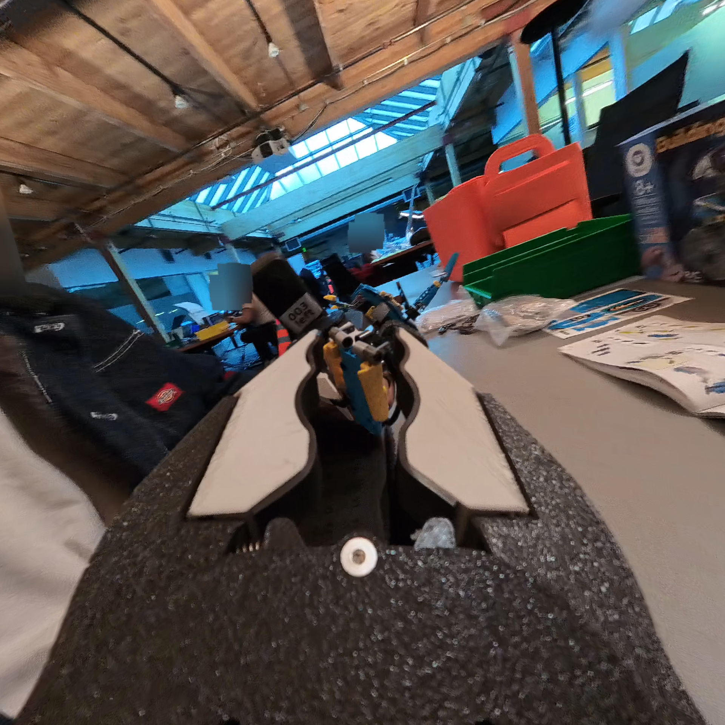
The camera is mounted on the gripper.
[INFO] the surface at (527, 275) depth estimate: 56.4 cm
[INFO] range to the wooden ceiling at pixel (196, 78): 357.7 cm
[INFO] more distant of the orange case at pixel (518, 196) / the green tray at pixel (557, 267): the orange case
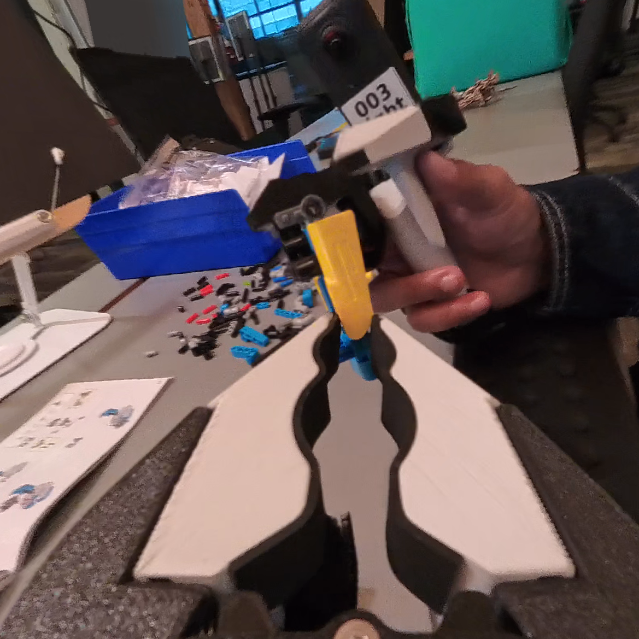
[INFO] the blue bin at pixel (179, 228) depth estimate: 60.2 cm
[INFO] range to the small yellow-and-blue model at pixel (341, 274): 13.2 cm
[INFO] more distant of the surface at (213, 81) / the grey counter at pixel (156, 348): the surface at (213, 81)
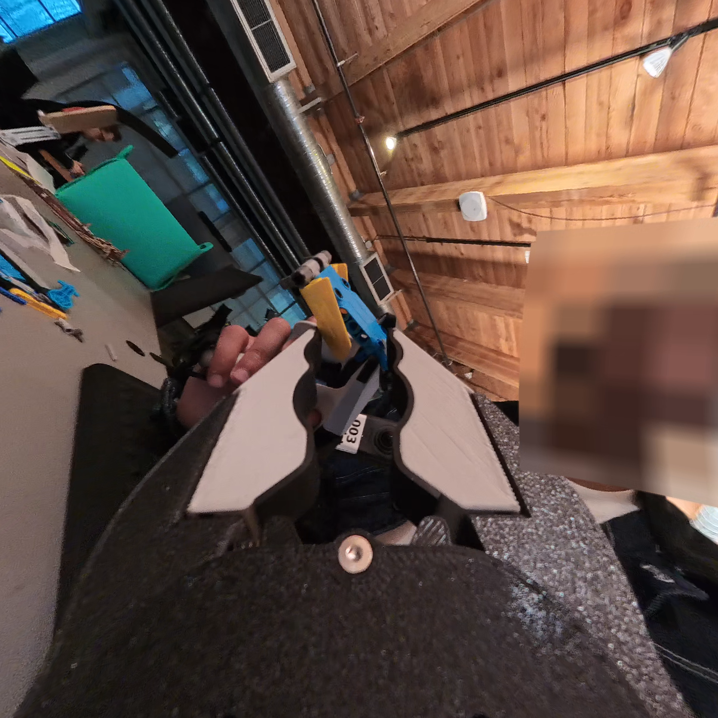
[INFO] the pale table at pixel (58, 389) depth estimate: 25.3 cm
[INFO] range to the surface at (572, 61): 192.9 cm
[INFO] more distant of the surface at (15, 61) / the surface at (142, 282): the surface at (15, 61)
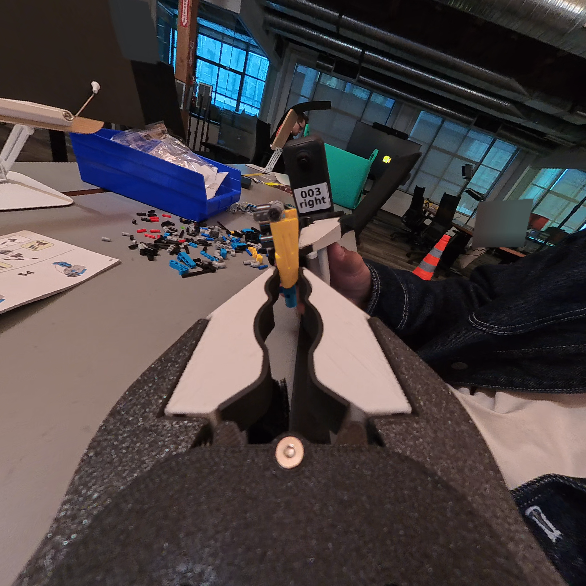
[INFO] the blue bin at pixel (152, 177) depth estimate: 49.1 cm
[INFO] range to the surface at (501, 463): 22.5 cm
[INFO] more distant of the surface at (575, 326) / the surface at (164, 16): the surface at (164, 16)
